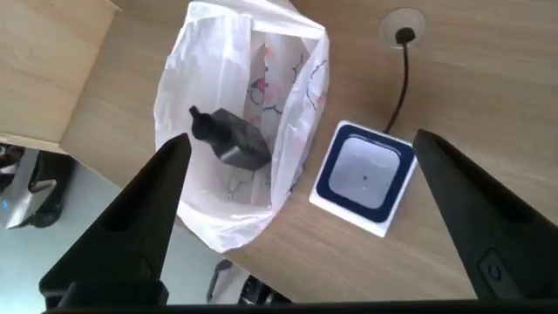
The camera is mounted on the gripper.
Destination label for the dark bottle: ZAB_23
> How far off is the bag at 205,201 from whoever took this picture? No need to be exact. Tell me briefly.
About 0.37 m.
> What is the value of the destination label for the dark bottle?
ZAB_23
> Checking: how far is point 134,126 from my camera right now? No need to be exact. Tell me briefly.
Estimated at 0.54 m.
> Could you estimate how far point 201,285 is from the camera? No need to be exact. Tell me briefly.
About 1.30 m.
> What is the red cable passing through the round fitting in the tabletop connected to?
The cable is black rather than red, and it leads to the square device with a dark blue border.
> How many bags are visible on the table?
There is one bag on the table.
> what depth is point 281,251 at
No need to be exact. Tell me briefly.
Depth: 0.39 m.
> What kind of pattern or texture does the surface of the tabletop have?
A light wood grain
